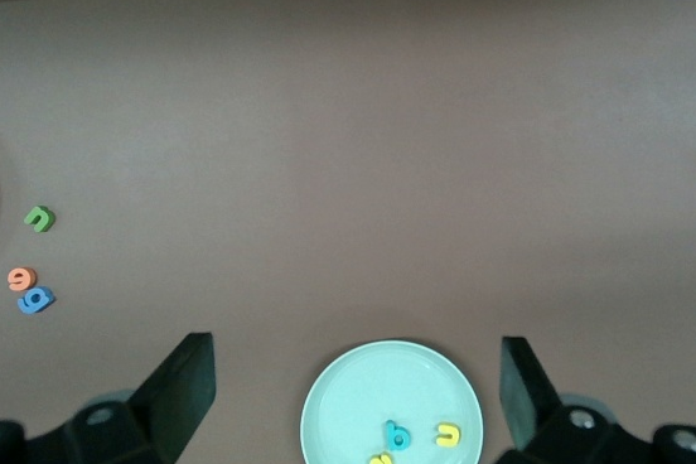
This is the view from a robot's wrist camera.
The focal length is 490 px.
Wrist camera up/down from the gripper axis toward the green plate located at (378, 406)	Down.
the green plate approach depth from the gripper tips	0.357 m.
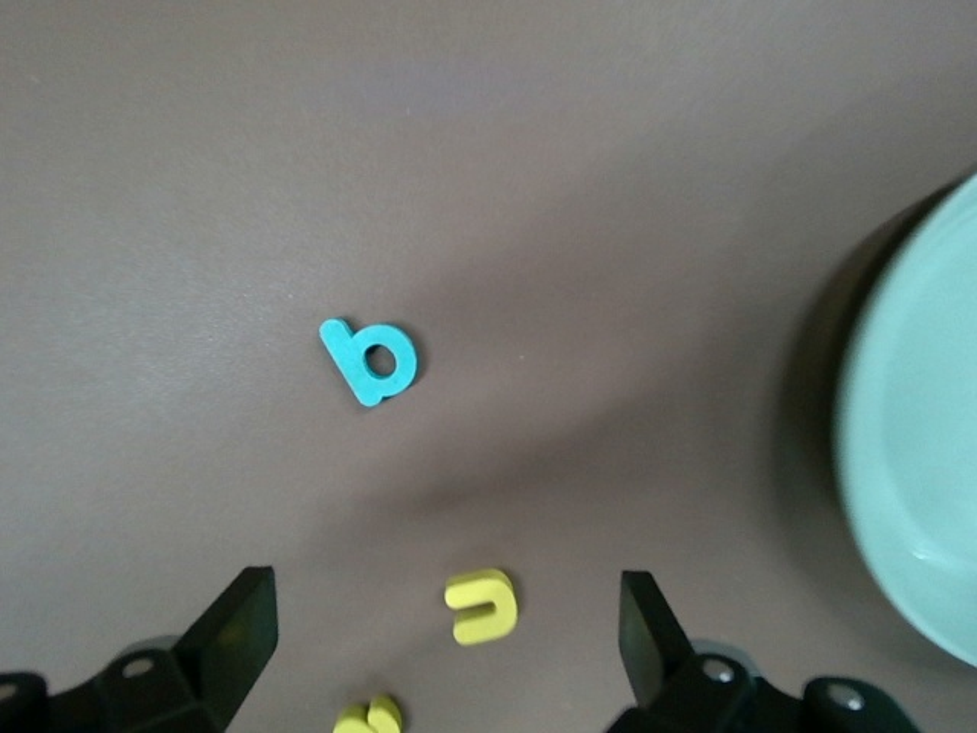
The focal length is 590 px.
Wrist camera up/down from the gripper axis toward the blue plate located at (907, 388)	Up.
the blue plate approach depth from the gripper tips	0.053 m.
